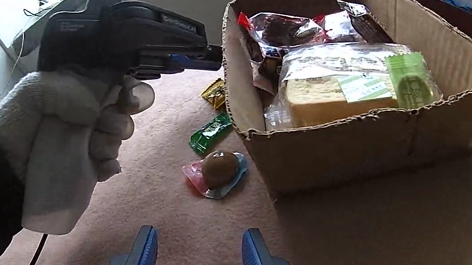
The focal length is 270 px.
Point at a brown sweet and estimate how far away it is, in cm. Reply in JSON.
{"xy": [220, 165], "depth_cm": 18.3}
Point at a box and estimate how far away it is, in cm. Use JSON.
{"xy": [374, 144], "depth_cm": 10.2}
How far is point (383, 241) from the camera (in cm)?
11.5
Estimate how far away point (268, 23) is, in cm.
19.7
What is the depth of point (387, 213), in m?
0.122
